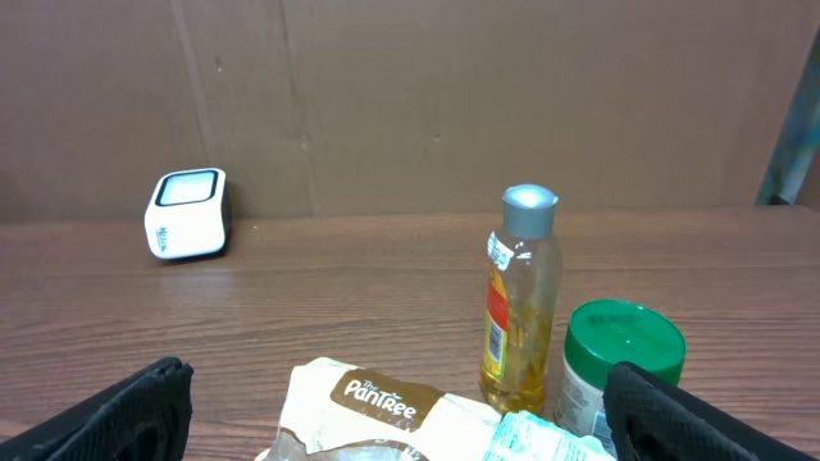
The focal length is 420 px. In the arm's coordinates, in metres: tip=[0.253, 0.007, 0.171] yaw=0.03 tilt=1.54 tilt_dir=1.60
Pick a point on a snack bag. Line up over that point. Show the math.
Snack bag: at (385, 410)
Spot straight below the gripper: below the image
Gap right in the image ≈ -0.022 m
Gap up in the image ≈ 0.127 m
Image right, in the arm's axes = (cos(yaw), sin(yaw)) = (cos(0.03), sin(0.03)) = (1.000, 0.030)
Image up, in the arm's axes = (-sin(yaw), cos(yaw)) = (-0.030, 1.000)
Move = gap right · image right + gap up · image up = -0.022 · (1.000, 0.030) + 0.127 · (-0.030, 1.000) = (-0.026, 0.126) m
Goal = tip + move = (0.253, 0.007) + (-0.026, 0.126) = (0.227, 0.133) m
Distance to move = √((-0.026)² + 0.126²) = 0.129 m
Lined up before the move (within 0.02 m)? 0.129 ≥ 0.02, so no
